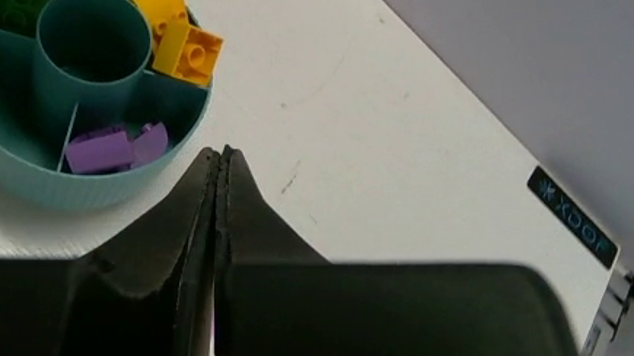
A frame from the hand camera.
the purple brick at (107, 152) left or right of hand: Left.
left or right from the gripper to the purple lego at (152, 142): Left.
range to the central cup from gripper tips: 23 cm.
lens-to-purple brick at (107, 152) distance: 29 cm.
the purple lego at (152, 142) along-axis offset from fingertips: 11 cm.
